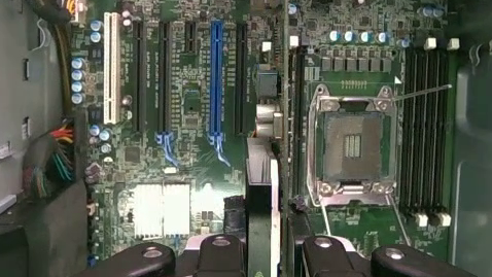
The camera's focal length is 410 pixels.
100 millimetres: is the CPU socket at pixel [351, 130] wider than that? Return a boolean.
False
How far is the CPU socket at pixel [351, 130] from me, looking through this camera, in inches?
13.4 inches
